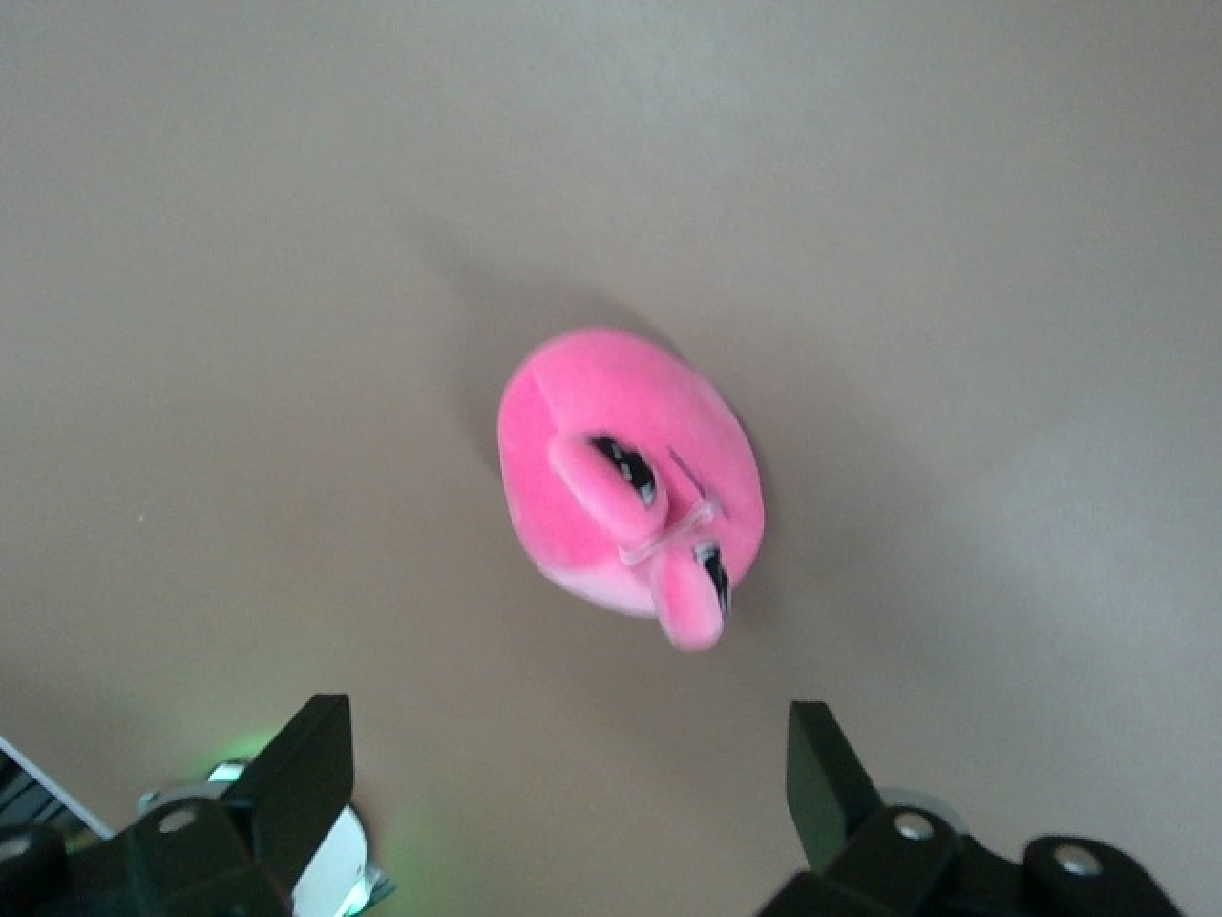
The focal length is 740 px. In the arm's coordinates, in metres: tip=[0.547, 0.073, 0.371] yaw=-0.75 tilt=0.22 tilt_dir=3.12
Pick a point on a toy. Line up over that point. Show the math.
Toy: at (627, 474)
Going straight down, the gripper lands at: (660, 508)
Offset right in the picture ≈ -0.015 m
Offset up in the picture ≈ 0.016 m
Picture right, in the arm's axes = (cos(yaw), sin(yaw)) = (cos(-0.75), sin(-0.75)) = (0.732, -0.682)
Picture up, in the arm's axes = (-sin(yaw), cos(yaw)) = (0.682, 0.732)
Move = offset right × picture right + offset up × picture up = -0.015 × (0.732, -0.682) + 0.016 × (0.682, 0.732) = (0.000, 0.022) m
Target = tip + move = (0.547, 0.073) + (0.000, 0.022) = (0.547, 0.095) m
Length of the move = √(0.000² + 0.022²) = 0.022 m
Lined up before moving (within 0.02 m)? 0.022 ≥ 0.02, so no
